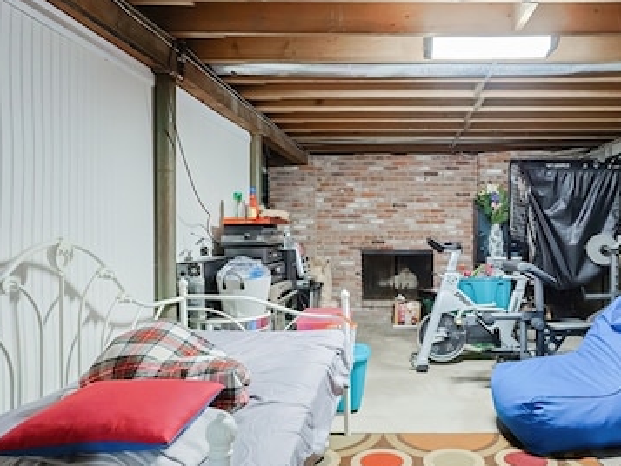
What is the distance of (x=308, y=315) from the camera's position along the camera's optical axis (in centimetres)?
290

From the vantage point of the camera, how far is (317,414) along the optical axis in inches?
66.4

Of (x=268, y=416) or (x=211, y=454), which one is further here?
(x=268, y=416)

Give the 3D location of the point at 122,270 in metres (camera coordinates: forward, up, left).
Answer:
(2.72, -0.21, 0.95)

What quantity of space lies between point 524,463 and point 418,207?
4.57 m

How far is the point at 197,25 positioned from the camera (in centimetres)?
275

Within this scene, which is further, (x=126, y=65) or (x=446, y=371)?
(x=446, y=371)

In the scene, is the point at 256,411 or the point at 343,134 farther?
the point at 343,134

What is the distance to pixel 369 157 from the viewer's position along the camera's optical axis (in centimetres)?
658

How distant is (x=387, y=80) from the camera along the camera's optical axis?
3568 mm

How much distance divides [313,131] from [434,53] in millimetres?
2606

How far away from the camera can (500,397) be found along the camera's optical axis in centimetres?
250

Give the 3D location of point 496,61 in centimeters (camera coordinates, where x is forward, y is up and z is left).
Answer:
(298, 109, -119)

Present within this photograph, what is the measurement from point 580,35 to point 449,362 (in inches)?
109

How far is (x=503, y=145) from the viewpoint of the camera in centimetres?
599

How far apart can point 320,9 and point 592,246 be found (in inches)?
141

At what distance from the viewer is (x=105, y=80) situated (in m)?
2.59

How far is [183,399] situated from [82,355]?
4.22 ft

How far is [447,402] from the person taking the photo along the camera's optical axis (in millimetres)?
3101

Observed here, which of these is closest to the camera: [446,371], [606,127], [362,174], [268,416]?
[268,416]

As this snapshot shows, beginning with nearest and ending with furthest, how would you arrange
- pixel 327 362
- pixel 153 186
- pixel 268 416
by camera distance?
pixel 268 416
pixel 327 362
pixel 153 186

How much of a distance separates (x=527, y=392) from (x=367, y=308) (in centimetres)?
440

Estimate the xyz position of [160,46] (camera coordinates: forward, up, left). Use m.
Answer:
(2.85, 0.99, 0.77)
